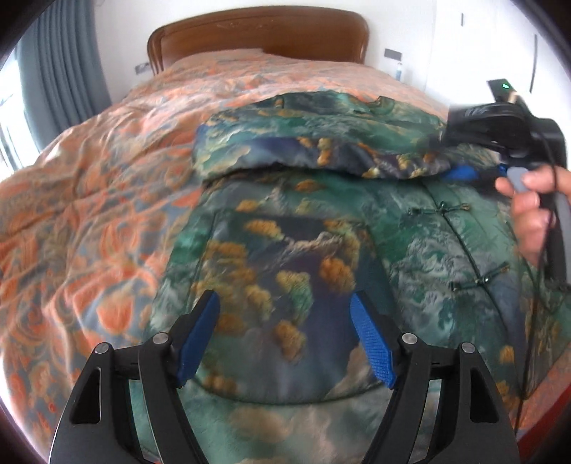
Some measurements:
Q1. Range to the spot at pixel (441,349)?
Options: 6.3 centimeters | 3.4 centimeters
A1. 6.3 centimeters

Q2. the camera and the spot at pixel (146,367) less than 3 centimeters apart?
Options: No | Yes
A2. No

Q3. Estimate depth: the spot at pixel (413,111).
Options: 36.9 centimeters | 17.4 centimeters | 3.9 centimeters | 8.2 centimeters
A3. 36.9 centimeters

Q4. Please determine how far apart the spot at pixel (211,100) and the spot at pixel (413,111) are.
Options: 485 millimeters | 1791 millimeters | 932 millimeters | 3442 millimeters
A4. 485 millimeters

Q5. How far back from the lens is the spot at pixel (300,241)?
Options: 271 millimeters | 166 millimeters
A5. 166 millimeters

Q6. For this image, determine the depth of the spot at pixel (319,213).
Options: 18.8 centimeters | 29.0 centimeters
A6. 18.8 centimeters

